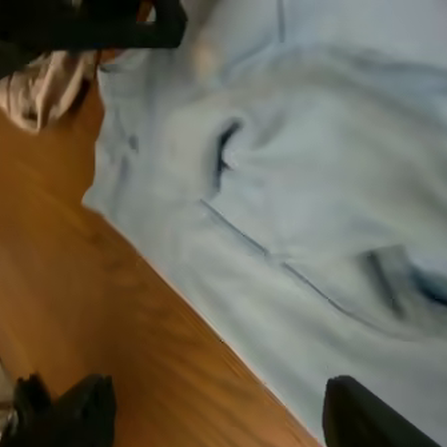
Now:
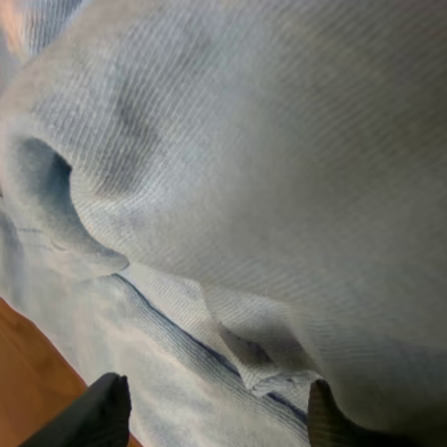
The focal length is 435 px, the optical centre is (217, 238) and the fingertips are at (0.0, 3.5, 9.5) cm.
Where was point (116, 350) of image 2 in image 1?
[183, 250]
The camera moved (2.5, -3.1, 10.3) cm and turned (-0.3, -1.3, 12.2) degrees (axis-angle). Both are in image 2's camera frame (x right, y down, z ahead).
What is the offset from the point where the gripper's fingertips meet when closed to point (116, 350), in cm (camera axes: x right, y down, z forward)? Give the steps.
Same point in image 1: (183, 250)
Lens distortion: small
Without the rotation = (183, 250) rotated by (0.3, 1.3, -12.2) degrees = (196, 254)
Shift in y = 254 − 350 = -96 px
Pixels from centre = 254 − 238 = 16 px
Depth = (focal length × move down − pixels from centre × move ahead) ÷ shift = (435 × (-3.1) − 16 × 10.3) ÷ (-96) = (-1348.5 − 164.8) ÷ (-96) = -1513.3 ÷ (-96) = 15.8 cm
Right of the camera = (x − centre x) × depth ÷ focal length = (116 − 217) × 15.8 ÷ 435 = -3.7 cm
Down from the camera = (y − centre y) × depth ÷ focal length = (350 − 238) × 15.8 ÷ 435 = 4.1 cm
Offset = (right, down, depth) − fingertips = (-3.7, 4.1, 15.8) − (0.0, 3.5, 9.5) = (-3.7, 0.6, 6.3) cm
If I closed now, would that point be between the fingertips? no
